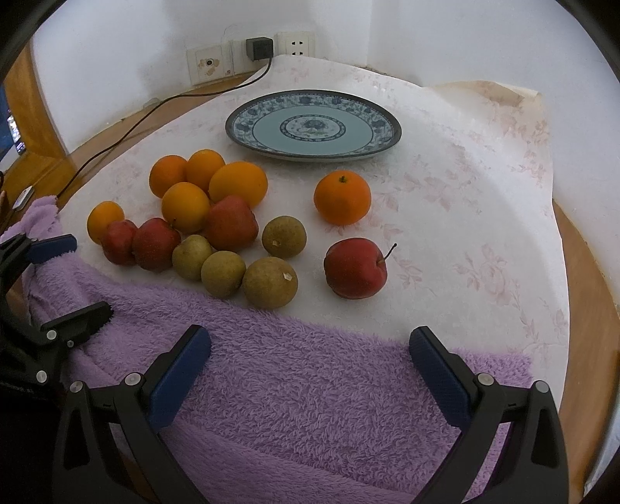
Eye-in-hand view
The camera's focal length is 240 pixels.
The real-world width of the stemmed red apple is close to 1.2 inches.
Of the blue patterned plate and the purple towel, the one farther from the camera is the blue patterned plate.
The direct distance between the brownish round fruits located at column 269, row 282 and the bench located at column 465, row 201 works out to 7.1 inches.
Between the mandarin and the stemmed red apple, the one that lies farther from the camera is the mandarin.
